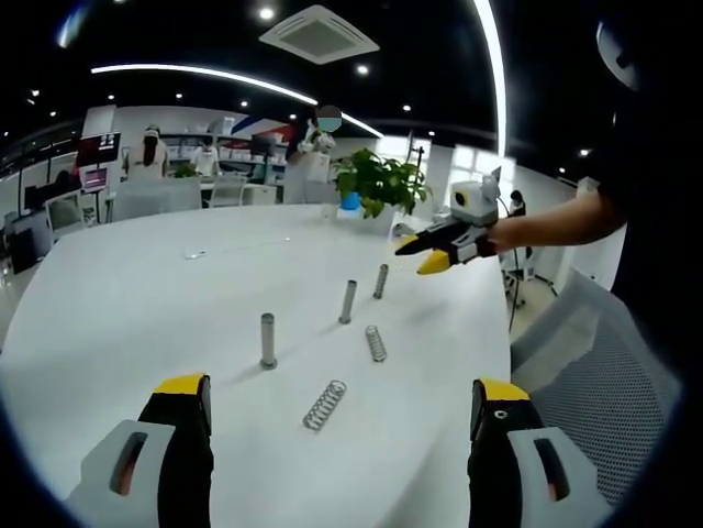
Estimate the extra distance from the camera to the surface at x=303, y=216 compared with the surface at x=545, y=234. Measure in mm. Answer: 734 mm.
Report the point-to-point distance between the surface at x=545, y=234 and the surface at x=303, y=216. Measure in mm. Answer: 930 mm.
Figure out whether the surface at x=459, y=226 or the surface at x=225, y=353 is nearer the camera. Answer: The surface at x=225, y=353.
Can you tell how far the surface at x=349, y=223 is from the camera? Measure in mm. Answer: 1002 mm.
